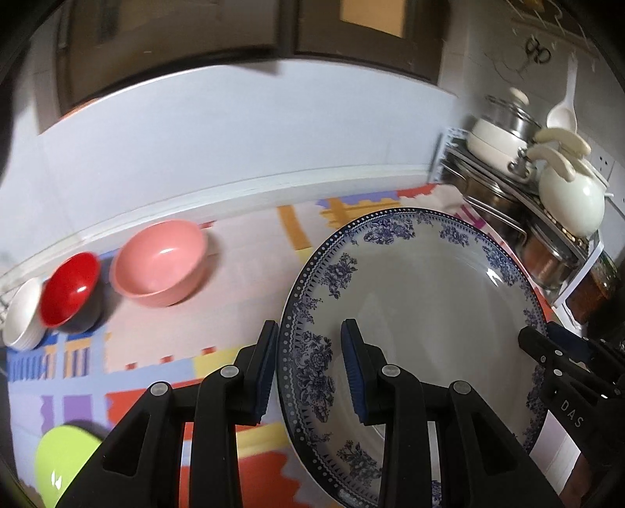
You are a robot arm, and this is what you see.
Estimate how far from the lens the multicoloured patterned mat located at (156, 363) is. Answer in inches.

7.9 in.

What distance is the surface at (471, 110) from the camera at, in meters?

0.383 m.

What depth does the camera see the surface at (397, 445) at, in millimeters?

47 mm.

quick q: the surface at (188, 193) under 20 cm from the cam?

Nope.

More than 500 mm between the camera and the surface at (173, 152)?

Nope.

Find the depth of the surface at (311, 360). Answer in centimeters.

10.8 cm.

